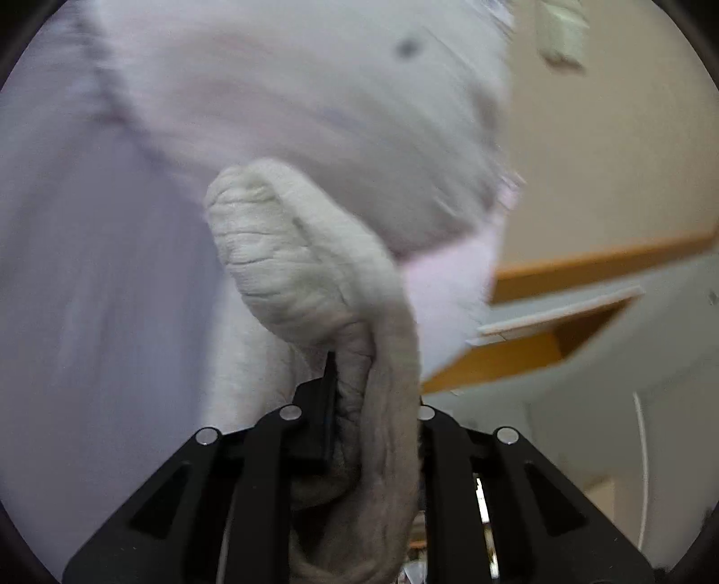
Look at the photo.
From where this photo was taken, how far away is pixel (539, 232)?
approx. 19.4 in
Pixel (240, 213) or pixel (148, 250): which one is nearer the camera?
pixel (240, 213)
Can you tell how far pixel (443, 343) is from the camera?
approx. 19.9 in
